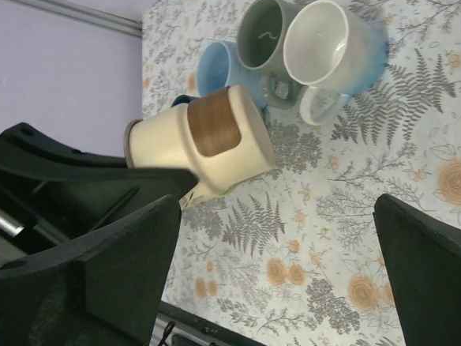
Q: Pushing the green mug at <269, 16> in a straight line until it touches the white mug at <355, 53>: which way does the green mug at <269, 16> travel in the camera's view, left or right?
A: Right.
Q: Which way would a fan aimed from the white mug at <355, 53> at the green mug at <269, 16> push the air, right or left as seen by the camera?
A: Left.
